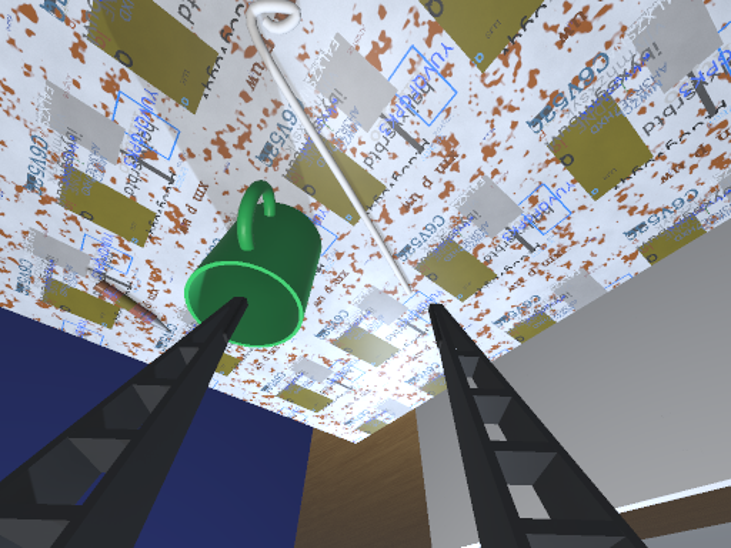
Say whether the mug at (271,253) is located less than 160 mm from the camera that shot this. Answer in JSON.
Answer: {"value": false}
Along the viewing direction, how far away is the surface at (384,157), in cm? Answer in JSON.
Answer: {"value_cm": 25.0}
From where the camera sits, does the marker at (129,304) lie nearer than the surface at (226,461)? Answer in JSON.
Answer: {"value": true}
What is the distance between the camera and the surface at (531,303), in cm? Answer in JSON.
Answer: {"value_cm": 34.2}
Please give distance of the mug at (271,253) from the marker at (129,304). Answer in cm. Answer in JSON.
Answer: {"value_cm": 24.5}
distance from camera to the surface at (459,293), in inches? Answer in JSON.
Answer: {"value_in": 13.2}
